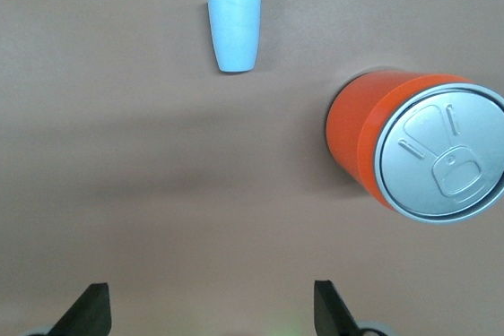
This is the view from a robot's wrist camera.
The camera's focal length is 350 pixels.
Using clock directions with 12 straight ahead, is the grey pull-tab lid nearer 3 o'clock or 9 o'clock for someone in front of the camera facing it?
=> 9 o'clock
Which direction, right or left, do you sweep the grey pull-tab lid to get it farther from the gripper, as the camera sees it?
=> right
